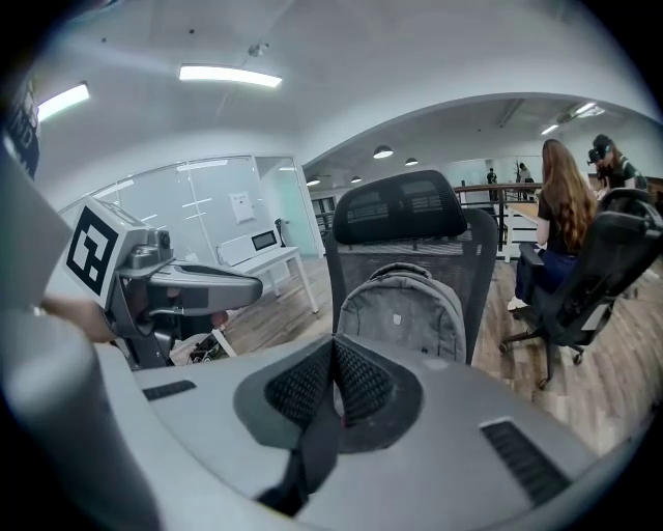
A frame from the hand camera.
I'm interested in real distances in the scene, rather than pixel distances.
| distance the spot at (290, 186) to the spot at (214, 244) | 195 centimeters |
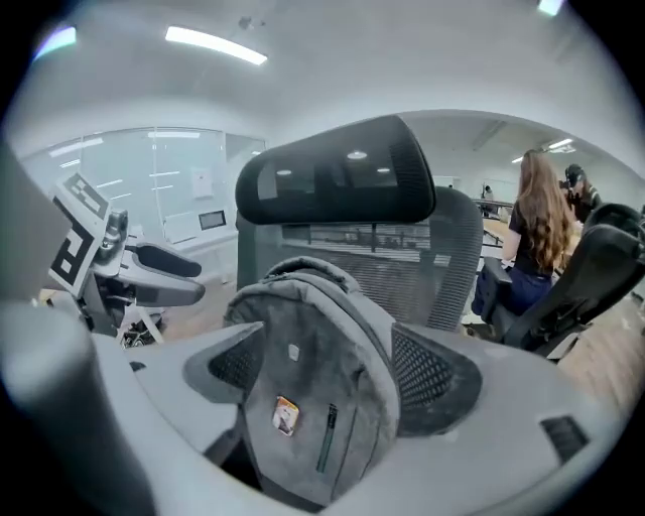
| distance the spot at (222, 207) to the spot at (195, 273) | 269 centimeters |
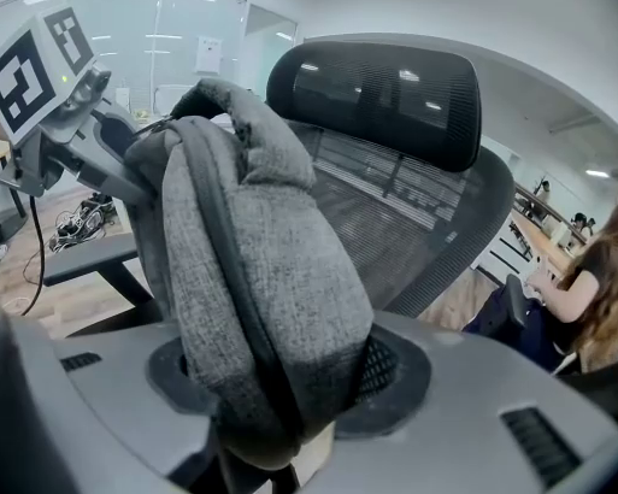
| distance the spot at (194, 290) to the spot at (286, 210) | 5 centimeters |
